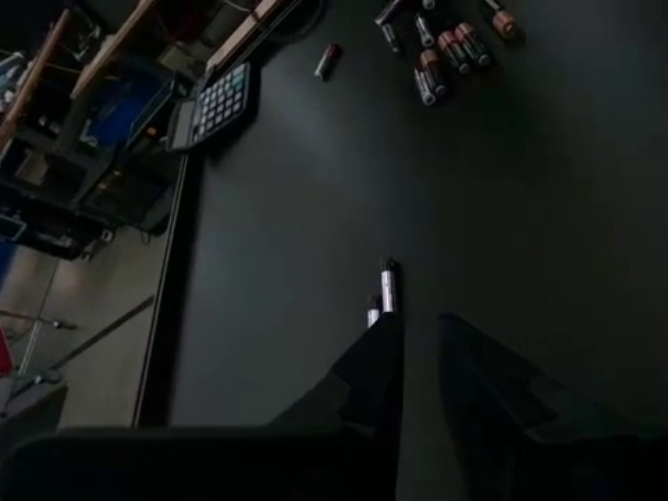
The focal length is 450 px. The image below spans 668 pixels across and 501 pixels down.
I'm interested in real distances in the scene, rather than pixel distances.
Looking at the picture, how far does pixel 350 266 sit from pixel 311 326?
59mm

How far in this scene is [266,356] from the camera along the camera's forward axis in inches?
15.63

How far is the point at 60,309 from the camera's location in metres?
4.04

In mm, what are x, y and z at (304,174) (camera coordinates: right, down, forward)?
(-29, -78, 468)

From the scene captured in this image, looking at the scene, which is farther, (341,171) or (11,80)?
(11,80)

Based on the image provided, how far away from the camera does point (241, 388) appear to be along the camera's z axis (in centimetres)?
40.7

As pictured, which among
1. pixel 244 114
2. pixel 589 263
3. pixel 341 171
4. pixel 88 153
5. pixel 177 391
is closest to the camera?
pixel 589 263

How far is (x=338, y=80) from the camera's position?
1.613ft

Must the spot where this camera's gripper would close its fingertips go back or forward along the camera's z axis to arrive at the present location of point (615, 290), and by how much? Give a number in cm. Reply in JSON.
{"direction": "forward", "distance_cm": 10.2}

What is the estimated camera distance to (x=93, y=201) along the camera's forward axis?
9.448 feet

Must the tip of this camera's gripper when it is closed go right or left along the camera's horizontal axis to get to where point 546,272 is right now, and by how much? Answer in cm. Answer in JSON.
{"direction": "right", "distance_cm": 9.8}

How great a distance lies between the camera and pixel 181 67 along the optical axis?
3.46m

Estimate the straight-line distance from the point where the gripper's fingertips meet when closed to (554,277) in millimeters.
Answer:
162

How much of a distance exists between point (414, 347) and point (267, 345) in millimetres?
161

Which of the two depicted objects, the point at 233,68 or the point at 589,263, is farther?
the point at 233,68

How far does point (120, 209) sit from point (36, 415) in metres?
1.66

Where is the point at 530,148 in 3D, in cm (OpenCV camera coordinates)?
(12.6, -6.5, 27.8)

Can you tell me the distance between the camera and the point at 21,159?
3.42 meters

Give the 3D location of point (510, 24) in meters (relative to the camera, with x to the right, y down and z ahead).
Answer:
(0.128, -0.165, 0.318)

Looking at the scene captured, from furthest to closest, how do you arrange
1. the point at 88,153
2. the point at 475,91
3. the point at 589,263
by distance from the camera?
the point at 88,153, the point at 475,91, the point at 589,263

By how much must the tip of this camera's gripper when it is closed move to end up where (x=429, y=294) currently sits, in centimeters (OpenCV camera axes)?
(4.4, 0.9, 18.6)

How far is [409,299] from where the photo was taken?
0.30 m

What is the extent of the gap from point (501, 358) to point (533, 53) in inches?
11.77

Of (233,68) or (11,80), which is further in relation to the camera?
(11,80)

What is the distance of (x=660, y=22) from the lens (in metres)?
0.24

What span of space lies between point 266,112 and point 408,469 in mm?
477

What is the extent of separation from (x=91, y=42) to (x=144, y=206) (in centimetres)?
111.3
